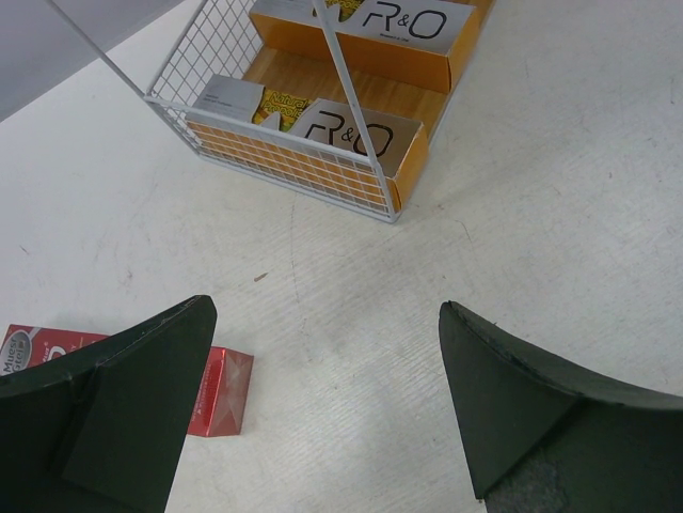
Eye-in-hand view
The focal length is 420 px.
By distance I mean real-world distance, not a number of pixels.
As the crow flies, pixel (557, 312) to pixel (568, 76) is 7 in.
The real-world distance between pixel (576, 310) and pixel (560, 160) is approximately 4 in.
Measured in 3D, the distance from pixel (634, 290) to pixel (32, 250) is 20 in.
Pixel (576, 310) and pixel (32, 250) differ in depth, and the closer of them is pixel (576, 310).
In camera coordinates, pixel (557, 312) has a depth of 10 in.
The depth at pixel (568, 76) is 12 in.
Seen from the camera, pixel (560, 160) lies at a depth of 12 in.
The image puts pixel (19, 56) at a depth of 19 in.
